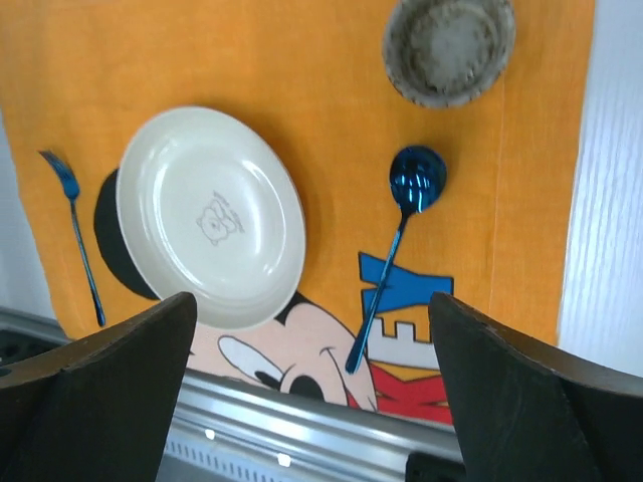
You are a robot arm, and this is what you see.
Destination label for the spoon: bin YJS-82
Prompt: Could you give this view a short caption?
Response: A place setting with shiny blue cutlery on a cartoon mat, seen from above by a robot gripper.

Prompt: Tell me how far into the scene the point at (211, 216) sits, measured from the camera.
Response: About 14.2 inches

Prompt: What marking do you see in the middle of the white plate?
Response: A small grey line drawing

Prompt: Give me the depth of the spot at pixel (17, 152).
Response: About 17.6 inches

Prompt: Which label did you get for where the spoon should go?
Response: The spoon should go to bin YJS-82.

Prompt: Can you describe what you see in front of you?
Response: An orange mat with a cartoon design lies on a pale surface, holding a white plate, a blue fork, a blue spoon and a small grey round dish. My two dark gripper fingers come in from the bottom corners, and a metallic strip runs along the lower edge of the view.

